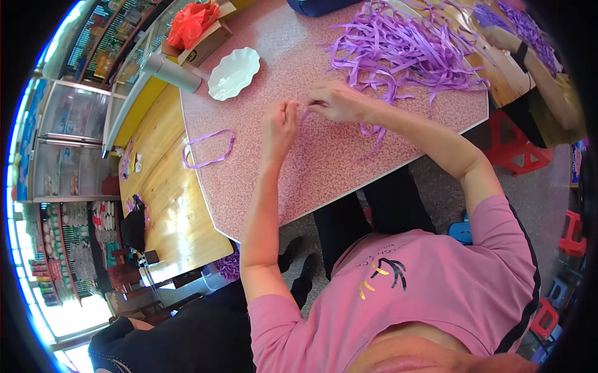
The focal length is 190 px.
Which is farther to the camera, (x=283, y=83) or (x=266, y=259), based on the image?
(x=283, y=83)

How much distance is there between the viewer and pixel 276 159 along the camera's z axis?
34.3 centimetres

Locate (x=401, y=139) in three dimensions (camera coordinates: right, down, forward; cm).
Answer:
(20.6, -11.3, 34.8)

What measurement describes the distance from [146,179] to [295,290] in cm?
96.1

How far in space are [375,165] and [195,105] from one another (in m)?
0.58

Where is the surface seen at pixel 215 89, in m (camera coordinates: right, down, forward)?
(-0.260, -0.317, 0.473)

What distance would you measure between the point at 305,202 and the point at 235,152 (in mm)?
227

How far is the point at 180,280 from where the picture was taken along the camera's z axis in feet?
3.74

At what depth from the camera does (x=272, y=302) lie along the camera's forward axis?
0.856ft

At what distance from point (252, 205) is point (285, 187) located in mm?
98

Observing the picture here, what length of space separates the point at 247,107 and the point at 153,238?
71.5cm

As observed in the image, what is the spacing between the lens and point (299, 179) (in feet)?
1.37

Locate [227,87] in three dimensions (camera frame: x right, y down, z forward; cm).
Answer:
(-21.6, -30.9, 46.4)

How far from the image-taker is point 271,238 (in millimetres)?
362

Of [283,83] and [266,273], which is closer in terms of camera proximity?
[266,273]

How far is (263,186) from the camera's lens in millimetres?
348

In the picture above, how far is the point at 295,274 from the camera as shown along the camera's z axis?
1214 millimetres

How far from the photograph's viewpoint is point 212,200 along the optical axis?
50.0 centimetres

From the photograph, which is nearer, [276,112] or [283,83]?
[276,112]

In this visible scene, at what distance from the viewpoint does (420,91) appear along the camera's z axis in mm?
326

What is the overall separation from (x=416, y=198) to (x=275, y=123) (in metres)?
0.42
